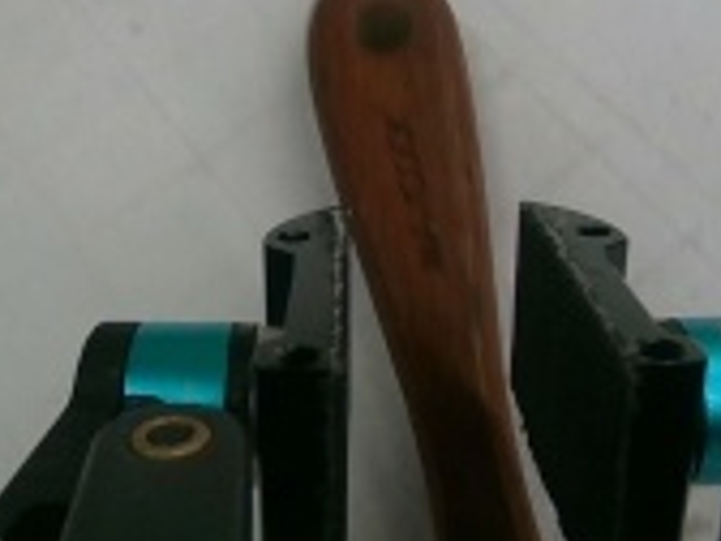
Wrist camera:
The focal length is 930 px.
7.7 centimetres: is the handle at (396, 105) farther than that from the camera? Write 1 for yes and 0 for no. 1
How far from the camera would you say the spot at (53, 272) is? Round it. 14 centimetres
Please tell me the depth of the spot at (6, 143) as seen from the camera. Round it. 15 centimetres
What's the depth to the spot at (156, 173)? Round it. 15 centimetres
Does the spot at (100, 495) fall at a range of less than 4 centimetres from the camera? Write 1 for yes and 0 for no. 0
